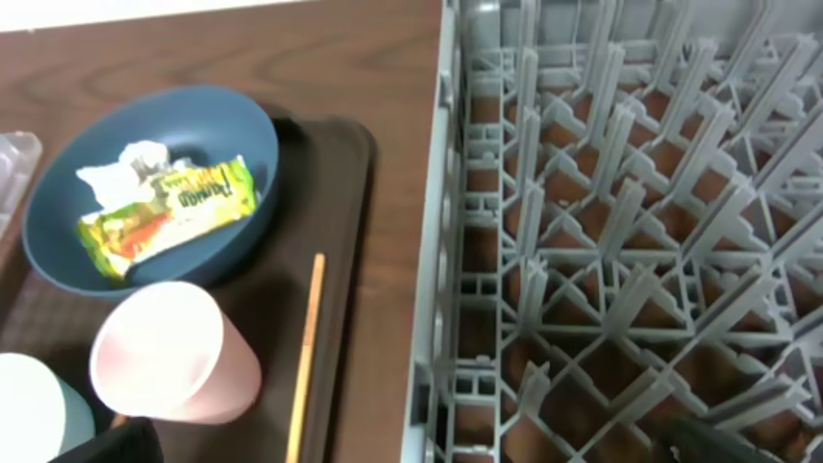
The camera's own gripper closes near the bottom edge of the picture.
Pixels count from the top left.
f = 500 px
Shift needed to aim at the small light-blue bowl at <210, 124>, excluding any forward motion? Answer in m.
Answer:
0.16 meters left, then 0.01 meters up
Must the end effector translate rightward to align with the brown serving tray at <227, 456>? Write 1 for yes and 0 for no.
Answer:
0
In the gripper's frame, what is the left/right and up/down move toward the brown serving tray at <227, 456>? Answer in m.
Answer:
0.11 meters left, then 0.17 meters down
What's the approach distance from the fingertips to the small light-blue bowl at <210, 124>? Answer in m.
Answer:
about 0.37 meters
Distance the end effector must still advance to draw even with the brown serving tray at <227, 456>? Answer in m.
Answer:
about 0.17 meters
